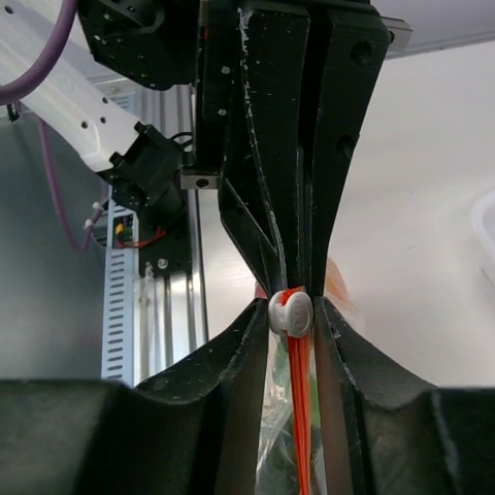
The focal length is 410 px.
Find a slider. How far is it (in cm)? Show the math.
Location: (291, 312)
Opposite edges: (290, 296), (290, 336)
Size in the image = 336 − 296 = 40 px
Real size ≈ 1.4 cm
Depth = focal length × real size / size in the image = 410 × 1.4 / 40 = 14.3 cm
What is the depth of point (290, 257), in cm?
15.3
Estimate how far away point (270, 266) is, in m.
0.169
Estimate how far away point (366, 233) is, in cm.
54.5
